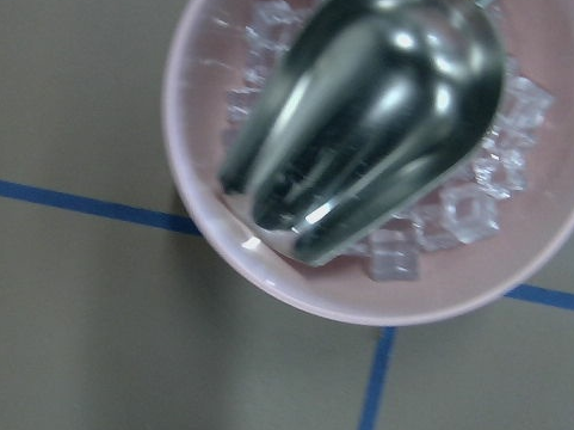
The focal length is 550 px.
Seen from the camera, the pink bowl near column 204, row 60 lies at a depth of 27 centimeters.
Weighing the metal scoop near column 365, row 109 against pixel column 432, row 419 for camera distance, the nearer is the metal scoop near column 365, row 109.
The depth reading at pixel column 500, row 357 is 35 centimeters.
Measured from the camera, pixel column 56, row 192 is 34 centimeters away.
